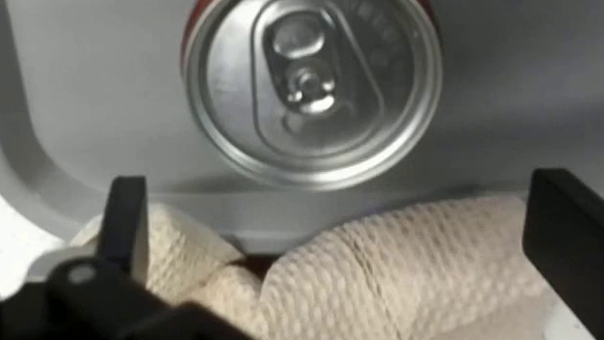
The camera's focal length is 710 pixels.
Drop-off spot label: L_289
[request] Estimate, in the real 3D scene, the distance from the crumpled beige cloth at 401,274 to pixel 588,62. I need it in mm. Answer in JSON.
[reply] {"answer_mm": 100}
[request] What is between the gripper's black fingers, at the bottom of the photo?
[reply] A textured beige cloth
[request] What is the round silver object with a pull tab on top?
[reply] A drink can
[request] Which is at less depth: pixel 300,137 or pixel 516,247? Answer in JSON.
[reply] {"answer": "pixel 300,137"}
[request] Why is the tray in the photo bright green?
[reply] The tray isn't green; it is grey.
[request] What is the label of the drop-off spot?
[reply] The drop-off spot is labelled L_289.
